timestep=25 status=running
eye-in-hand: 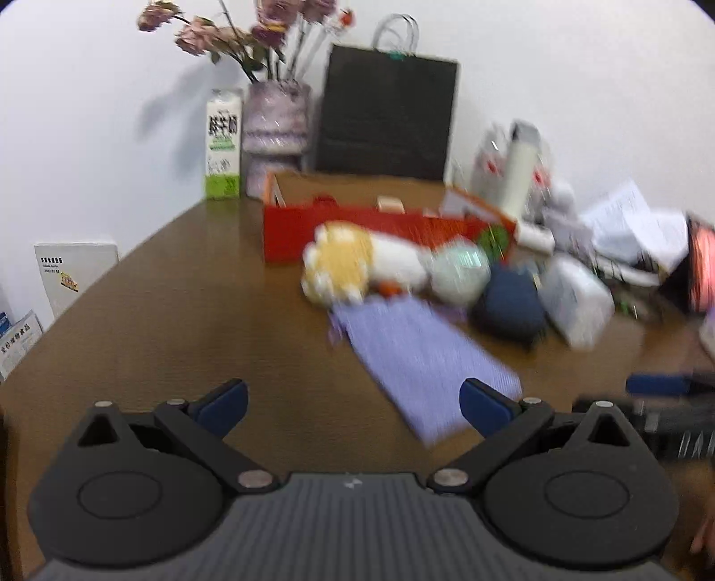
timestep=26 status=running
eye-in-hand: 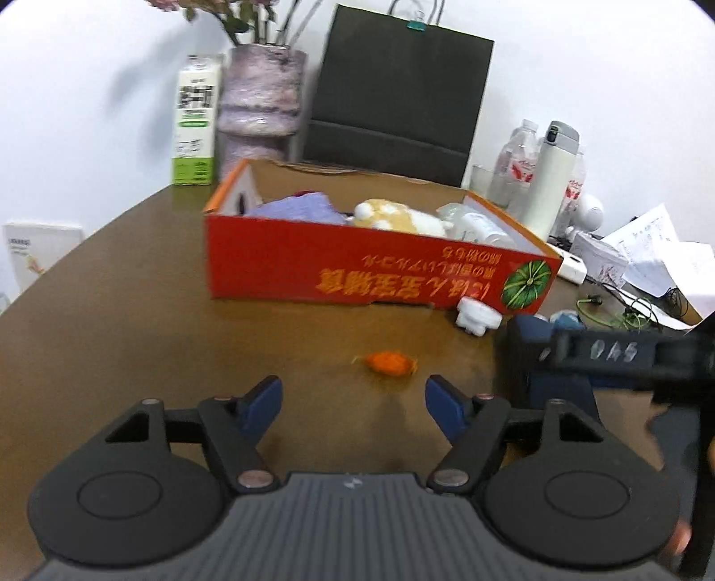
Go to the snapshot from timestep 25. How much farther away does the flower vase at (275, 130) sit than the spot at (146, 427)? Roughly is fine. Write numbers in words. nineteen inches
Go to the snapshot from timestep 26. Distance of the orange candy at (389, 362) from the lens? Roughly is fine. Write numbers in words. eight inches
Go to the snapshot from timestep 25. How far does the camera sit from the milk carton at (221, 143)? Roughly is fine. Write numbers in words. twenty-three inches
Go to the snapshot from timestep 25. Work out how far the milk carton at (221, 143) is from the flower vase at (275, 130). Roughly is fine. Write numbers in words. five inches
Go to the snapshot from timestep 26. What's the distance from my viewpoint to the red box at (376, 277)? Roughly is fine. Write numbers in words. ten inches
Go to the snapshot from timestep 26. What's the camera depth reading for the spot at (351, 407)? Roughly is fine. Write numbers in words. seven inches
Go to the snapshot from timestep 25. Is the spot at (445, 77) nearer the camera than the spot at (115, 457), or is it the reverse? the spot at (115, 457)
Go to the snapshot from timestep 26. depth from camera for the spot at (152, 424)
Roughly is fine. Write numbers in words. three inches
